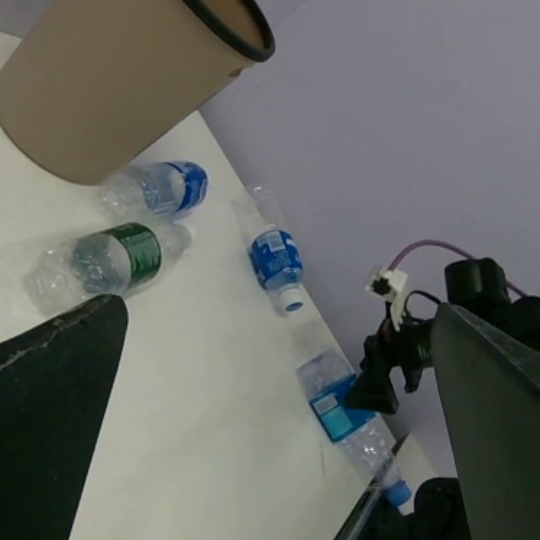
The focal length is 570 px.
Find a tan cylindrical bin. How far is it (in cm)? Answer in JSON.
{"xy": [155, 25], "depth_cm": 49.5}
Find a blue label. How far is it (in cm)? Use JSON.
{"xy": [338, 420], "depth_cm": 74.2}
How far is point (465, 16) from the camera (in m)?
0.87
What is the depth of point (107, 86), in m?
0.53
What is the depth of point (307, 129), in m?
0.98
